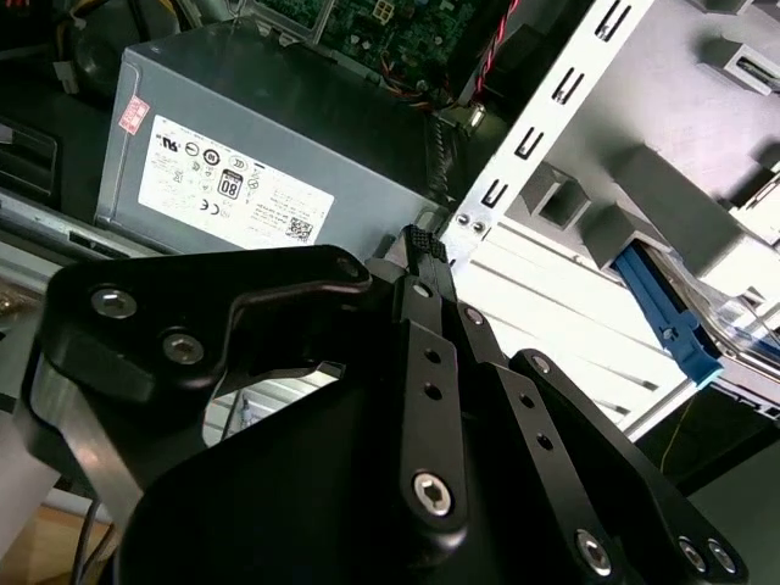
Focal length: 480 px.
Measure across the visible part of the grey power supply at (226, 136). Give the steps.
Real span ≈ 15.3 cm
Edge pixels: (110, 134), (428, 141)
Span in the image = √((428 - 110)² + (141 - 134)²) = 318 px
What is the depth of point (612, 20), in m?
0.149
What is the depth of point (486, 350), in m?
0.114
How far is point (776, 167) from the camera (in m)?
0.324
